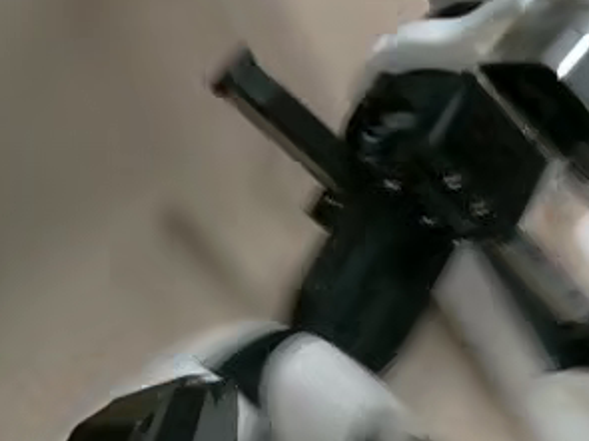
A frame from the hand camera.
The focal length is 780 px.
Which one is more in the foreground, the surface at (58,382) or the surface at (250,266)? surface at (58,382)
